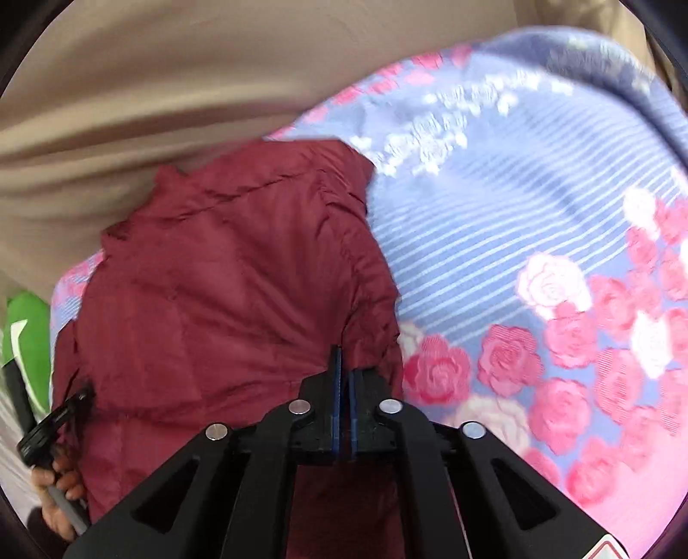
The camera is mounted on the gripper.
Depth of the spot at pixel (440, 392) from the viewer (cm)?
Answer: That's 10.9 cm.
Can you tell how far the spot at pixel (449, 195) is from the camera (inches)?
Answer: About 5.9 in.
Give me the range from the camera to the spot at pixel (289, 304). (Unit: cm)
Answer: Around 13.8 cm.
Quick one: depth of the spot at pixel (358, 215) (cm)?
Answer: It's about 14.8 cm away.
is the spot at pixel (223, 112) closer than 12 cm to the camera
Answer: Nope.
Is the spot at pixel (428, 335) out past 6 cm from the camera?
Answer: Yep.
